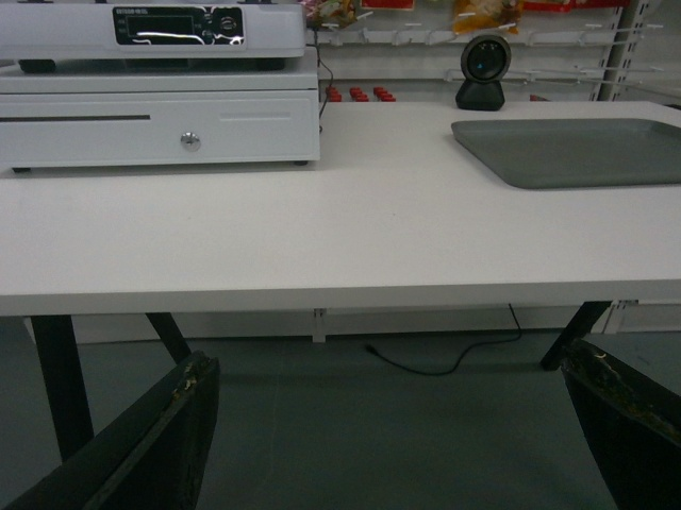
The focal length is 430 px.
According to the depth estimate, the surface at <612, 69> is 138.2 centimeters from the camera.
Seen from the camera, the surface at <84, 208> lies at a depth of 44.1 centimeters.
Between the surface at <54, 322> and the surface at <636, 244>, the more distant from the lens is the surface at <54, 322>.
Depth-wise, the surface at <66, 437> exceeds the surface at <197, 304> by 32.0 centimeters.
